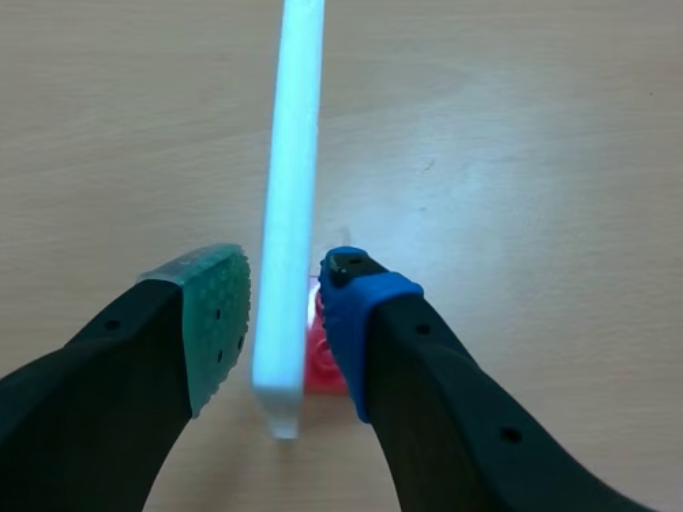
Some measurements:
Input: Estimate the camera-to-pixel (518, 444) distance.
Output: I'd estimate 0.064 meters.
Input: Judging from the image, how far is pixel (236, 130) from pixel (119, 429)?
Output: The distance is about 0.141 meters.
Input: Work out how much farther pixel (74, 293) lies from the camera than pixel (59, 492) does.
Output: 0.109 meters behind.
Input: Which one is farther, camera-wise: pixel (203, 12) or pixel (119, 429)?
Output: Pixel (203, 12), I'd say.
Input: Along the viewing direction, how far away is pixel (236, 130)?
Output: Somewhere near 0.201 meters.
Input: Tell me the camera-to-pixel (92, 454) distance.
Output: Somewhere near 0.075 meters.
